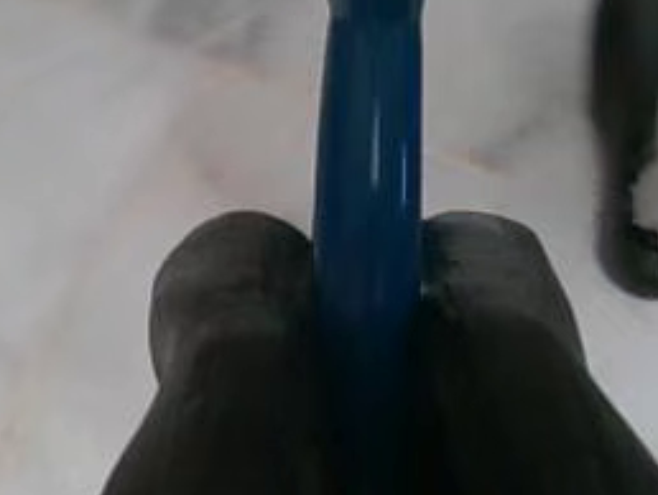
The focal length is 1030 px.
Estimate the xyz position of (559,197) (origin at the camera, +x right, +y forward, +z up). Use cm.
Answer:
(13.2, 59.9, 2.9)

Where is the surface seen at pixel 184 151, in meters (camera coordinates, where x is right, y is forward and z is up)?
(-0.088, 0.617, 0.058)

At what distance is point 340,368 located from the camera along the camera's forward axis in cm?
8.0

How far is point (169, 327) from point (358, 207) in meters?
0.02

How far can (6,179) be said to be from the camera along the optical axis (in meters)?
0.64

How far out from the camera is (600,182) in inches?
23.27

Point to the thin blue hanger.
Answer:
[368,93]

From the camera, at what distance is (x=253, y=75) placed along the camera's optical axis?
1.979ft

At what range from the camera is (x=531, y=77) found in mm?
587

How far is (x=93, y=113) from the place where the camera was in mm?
622

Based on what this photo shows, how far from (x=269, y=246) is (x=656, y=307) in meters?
0.55

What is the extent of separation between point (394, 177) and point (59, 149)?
572 mm

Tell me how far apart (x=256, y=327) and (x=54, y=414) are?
0.61 m

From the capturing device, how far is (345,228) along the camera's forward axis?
0.278 feet

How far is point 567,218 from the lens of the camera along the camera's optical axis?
1.968 ft
